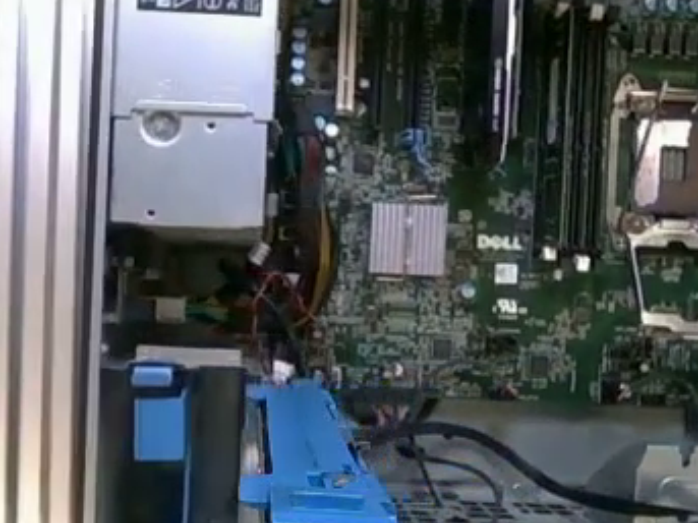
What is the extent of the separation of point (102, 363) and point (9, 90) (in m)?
0.24

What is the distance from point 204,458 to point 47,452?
6.51 inches

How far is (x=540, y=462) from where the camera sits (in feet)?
1.65

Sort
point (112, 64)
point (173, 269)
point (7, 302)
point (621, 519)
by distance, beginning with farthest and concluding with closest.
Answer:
point (7, 302) > point (621, 519) > point (173, 269) > point (112, 64)

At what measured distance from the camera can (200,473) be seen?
1.227 feet

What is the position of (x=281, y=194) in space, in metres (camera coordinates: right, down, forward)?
(-0.037, -0.036, 0.441)

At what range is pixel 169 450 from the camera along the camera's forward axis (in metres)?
0.33

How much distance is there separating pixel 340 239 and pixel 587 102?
0.543ft

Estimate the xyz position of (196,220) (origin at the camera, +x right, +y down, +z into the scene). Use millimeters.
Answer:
(-63, -17, 329)

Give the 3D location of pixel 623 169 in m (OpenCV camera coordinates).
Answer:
(0.160, -0.053, 0.506)

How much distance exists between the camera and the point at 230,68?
0.33 metres

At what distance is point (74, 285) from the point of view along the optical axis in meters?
0.49

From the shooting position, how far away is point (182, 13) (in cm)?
33.0

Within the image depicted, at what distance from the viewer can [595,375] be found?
1.648 feet

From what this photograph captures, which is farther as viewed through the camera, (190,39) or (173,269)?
(173,269)

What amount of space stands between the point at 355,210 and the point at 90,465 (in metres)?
0.23

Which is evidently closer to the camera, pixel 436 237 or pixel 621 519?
pixel 621 519

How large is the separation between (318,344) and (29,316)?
18.2cm

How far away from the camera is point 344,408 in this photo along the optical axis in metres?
0.48

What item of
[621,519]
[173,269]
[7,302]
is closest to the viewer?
[173,269]

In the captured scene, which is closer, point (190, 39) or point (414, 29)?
point (190, 39)

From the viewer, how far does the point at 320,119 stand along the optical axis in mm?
480

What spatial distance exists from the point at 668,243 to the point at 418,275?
15.2 centimetres
